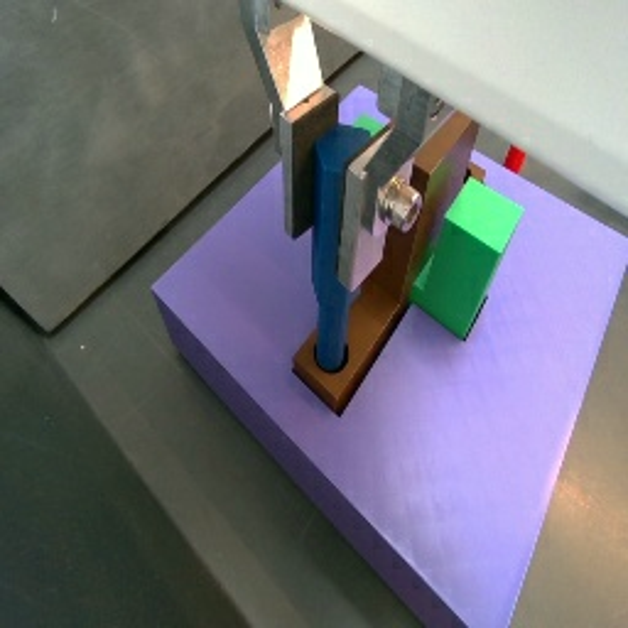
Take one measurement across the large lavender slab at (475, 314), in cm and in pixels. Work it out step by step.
Physical span ≈ 23.9 cm
Edge pixels: (299, 484), (580, 214)
Span in the image = √((580 - 299)² + (484 - 214)²) = 390 px
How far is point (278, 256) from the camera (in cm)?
25.3
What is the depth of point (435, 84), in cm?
7.1
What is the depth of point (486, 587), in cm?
16.7
